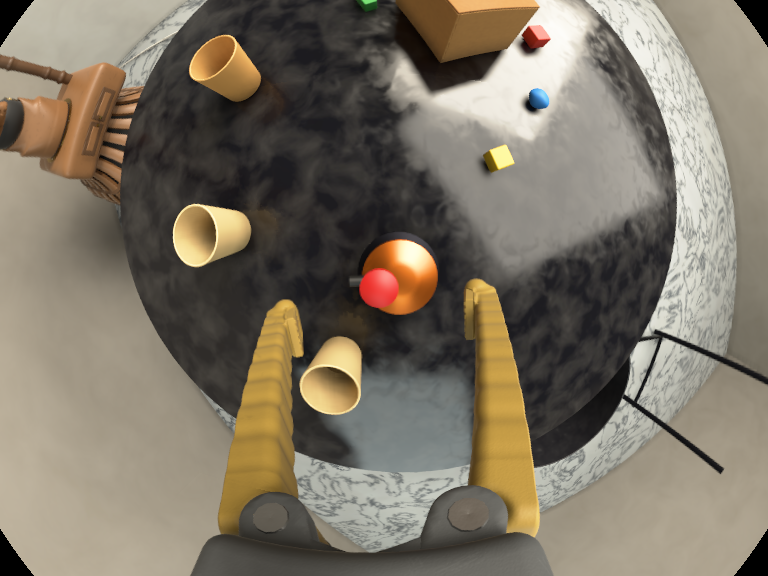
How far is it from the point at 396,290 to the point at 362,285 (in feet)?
0.104

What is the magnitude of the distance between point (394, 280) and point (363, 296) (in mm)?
32

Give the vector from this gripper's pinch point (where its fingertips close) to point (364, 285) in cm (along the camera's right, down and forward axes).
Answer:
(-1.5, -2.3, 1.6)

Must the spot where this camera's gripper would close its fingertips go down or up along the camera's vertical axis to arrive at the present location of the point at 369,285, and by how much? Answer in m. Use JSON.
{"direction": "up", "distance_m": 0.023}

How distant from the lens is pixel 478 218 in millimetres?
333

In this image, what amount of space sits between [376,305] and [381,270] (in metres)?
0.033

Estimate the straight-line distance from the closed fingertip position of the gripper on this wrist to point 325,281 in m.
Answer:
0.144

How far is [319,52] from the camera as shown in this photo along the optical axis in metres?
0.276

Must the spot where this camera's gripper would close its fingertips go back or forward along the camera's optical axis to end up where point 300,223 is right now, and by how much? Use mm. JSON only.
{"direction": "forward", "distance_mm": 102}

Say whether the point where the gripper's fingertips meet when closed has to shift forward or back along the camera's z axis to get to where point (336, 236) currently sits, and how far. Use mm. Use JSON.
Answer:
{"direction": "forward", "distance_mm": 106}

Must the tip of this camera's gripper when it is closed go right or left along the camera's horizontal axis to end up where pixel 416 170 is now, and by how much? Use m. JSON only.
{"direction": "right", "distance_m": 0.043}

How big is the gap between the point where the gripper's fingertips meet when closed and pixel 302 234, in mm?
173

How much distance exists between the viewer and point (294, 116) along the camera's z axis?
0.986 feet

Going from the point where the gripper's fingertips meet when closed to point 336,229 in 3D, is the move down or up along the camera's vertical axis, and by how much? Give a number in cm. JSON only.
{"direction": "up", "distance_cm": 9.4}

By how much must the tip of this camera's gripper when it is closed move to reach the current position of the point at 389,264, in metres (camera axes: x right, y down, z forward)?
(0.008, -0.045, 0.054)

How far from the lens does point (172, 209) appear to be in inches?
12.85

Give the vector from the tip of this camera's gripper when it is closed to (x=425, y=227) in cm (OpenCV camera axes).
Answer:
(5.5, -9.7, 10.3)

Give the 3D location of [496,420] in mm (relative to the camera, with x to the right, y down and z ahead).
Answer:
(36, 43, 76)

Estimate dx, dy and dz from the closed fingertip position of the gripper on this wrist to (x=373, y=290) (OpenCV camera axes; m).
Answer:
(-0.007, -0.018, 0.014)

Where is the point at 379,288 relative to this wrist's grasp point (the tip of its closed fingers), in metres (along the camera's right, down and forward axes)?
(-0.002, -0.020, 0.013)
